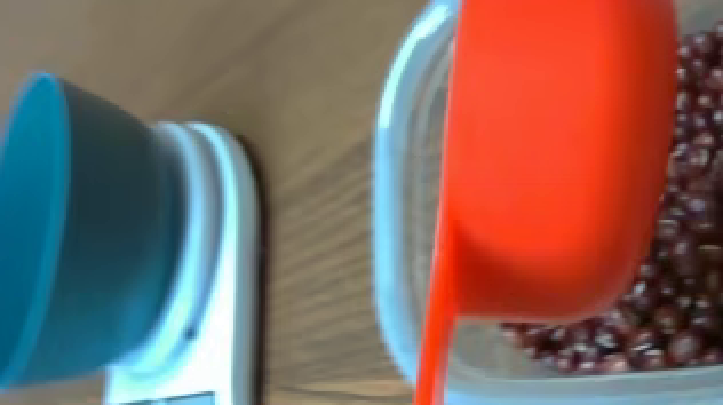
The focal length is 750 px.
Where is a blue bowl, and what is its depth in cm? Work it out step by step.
Pixel: (85, 195)
Edges: (51, 379), (106, 100)
Size in pixels = √((106 - 51)² + (379 - 100)²) = 284 px
Physical size ≈ 13.8 cm
Depth = focal length × physical size / size in pixels = 750 × 13.8 / 284 = 36.4 cm
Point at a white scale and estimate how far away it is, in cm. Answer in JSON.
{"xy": [181, 383], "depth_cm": 39.3}
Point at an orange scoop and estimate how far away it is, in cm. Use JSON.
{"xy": [563, 83], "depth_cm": 9.5}
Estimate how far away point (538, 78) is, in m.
0.095
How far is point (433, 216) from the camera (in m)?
0.207
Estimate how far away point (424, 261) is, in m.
0.201
